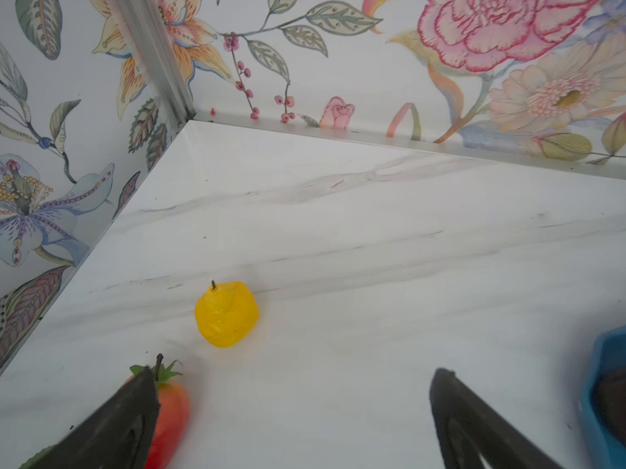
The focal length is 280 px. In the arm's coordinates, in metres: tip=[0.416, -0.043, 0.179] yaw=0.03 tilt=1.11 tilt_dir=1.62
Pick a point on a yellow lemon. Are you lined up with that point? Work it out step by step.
Yellow lemon: pixel (227, 313)
Spot straight below the gripper: (305, 423)
Gap right in the image ≈ -0.063 m
Gap up in the image ≈ 0.070 m
Image right, in the arm's axes = (cos(yaw), sin(yaw)) = (cos(0.03), sin(0.03)) = (1.000, 0.030)
Image up, in the arm's axes = (-sin(yaw), cos(yaw)) = (-0.030, 1.000)
Move = gap right × image right + gap up × image up = -0.063 × (1.000, 0.030) + 0.070 × (-0.030, 1.000) = (-0.065, 0.068) m
New position = tip + move = (0.416, -0.043) + (-0.065, 0.068) = (0.351, 0.025) m
Distance to move = √((-0.065)² + 0.068²) = 0.094 m
Lined up (within 0.02 m)? 0.094 ≥ 0.02, so no
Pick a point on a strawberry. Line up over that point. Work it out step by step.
Strawberry: pixel (170, 412)
Spot straight below the gripper: (305, 423)
Gap right in the image ≈ -0.097 m
Gap up in the image ≈ 0.005 m
Image right, in the arm's axes = (cos(yaw), sin(yaw)) = (cos(0.03), sin(0.03)) = (1.000, 0.030)
Image up, in the arm's axes = (-sin(yaw), cos(yaw)) = (-0.030, 1.000)
Move = gap right × image right + gap up × image up = -0.097 × (1.000, 0.030) + 0.005 × (-0.030, 1.000) = (-0.097, 0.002) m
New position = tip + move = (0.416, -0.043) + (-0.097, 0.002) = (0.319, -0.041) m
Distance to move = √((-0.097)² + 0.002²) = 0.097 m
Lined up before moving (within 0.02 m)? 0.097 ≥ 0.02, so no
